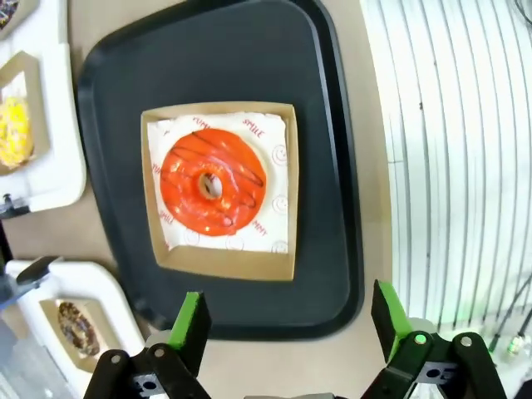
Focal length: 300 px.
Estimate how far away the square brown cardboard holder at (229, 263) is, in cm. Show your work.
Actual size: about 15.0 cm
Edges: (219, 102), (219, 276)
Size in pixels = 276 - 102 = 174 px
Distance from the camera = focal length * actual size / size in pixels = 300 * 15.0 / 174 = 25.9 cm
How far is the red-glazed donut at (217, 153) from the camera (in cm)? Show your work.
Actual size: about 8.9 cm
Edges: (165, 158), (260, 205)
Size in pixels = sqrt((260 - 165)^2 + (205 - 158)^2) = 106 px
Distance from the camera = focal length * actual size / size in pixels = 300 * 8.9 / 106 = 25.2 cm
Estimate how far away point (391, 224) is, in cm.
25.0
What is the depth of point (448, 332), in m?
0.39
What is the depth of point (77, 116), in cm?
27.8
